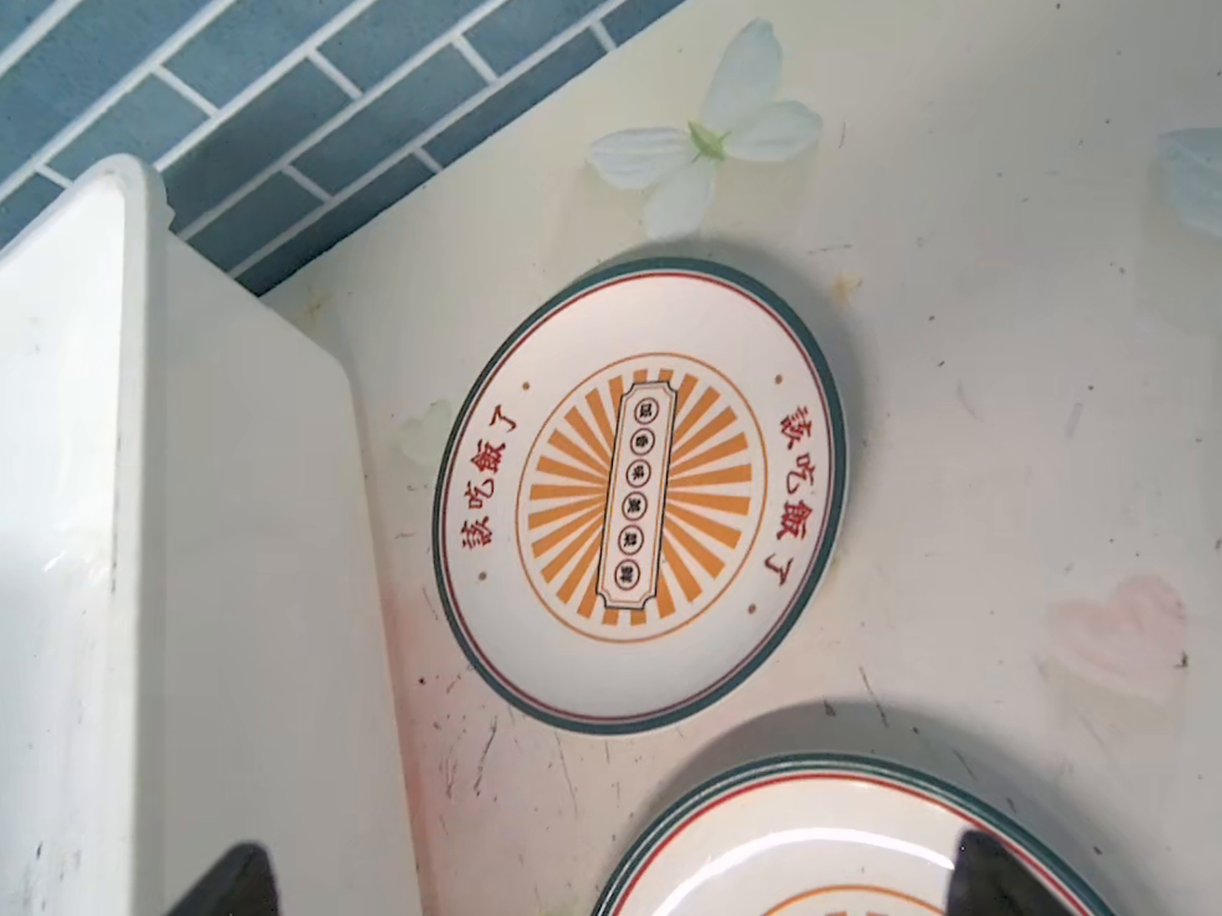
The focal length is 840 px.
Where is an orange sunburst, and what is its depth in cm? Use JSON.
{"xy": [714, 446], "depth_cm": 33.2}
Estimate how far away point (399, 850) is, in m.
0.318
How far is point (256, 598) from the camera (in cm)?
29.3
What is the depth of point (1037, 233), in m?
0.304
